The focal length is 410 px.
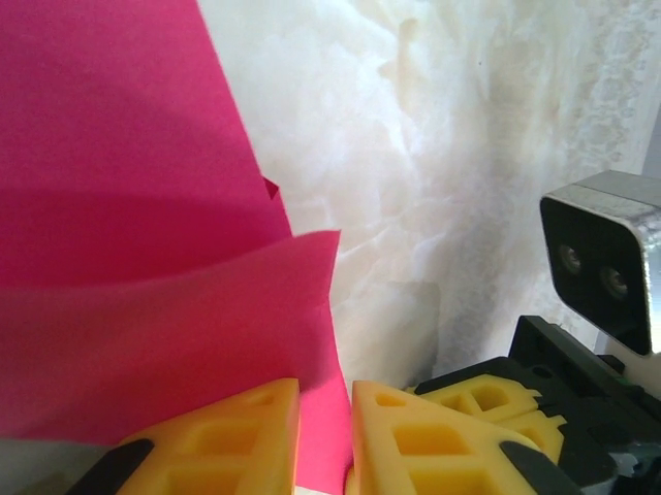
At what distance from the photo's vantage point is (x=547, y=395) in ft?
0.39

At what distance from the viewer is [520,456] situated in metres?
0.06

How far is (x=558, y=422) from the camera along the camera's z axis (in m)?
0.11

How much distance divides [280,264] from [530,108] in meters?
0.15

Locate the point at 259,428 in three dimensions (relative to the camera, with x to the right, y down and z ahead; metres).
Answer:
(-0.011, 0.030, 0.069)

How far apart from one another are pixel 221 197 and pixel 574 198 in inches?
3.78

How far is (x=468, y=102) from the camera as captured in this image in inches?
5.22

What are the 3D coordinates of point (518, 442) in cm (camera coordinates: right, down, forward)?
(3.1, 3.0, 6.4)

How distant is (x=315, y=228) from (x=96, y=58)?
5.4 cm

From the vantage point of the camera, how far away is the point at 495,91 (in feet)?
0.47

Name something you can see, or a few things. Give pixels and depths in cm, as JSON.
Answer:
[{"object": "pink paper", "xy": [124, 207], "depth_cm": 5.7}]

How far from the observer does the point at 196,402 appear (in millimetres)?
72

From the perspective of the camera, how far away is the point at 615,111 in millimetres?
297

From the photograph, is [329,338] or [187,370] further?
[329,338]

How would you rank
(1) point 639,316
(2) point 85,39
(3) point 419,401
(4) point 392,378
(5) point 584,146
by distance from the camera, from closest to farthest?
(2) point 85,39 → (3) point 419,401 → (1) point 639,316 → (4) point 392,378 → (5) point 584,146

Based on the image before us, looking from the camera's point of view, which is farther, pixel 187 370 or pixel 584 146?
pixel 584 146

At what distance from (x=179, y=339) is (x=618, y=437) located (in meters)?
0.11

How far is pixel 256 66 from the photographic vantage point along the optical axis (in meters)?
0.07
